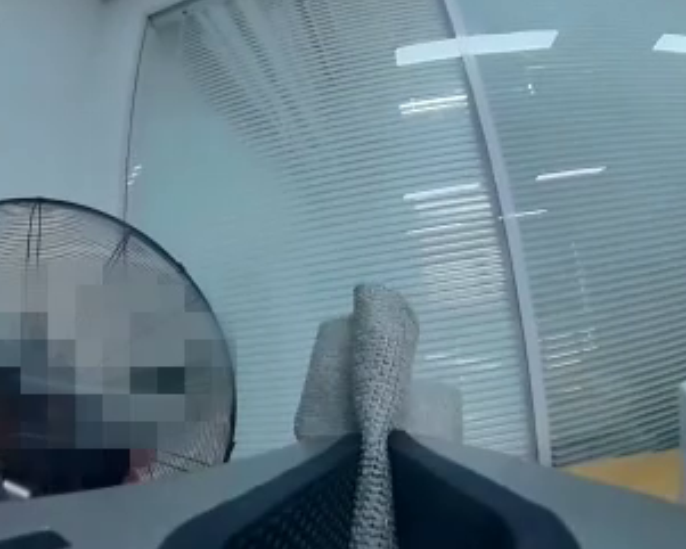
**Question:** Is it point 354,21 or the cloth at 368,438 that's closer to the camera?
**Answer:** the cloth at 368,438

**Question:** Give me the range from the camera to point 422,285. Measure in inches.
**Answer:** about 31.3 inches

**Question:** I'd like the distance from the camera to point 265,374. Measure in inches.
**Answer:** about 33.7 inches

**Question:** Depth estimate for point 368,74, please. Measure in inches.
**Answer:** about 34.0 inches

